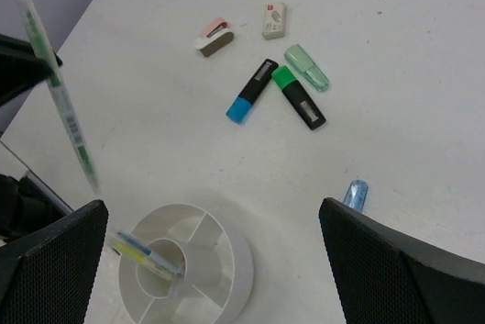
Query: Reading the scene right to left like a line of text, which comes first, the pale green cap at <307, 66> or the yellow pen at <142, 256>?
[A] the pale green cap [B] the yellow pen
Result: [A]
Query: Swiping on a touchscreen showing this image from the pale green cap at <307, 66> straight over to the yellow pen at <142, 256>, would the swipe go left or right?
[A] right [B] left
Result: [B]
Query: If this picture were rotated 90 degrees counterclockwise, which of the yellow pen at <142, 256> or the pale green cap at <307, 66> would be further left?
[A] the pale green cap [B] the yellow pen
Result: [A]
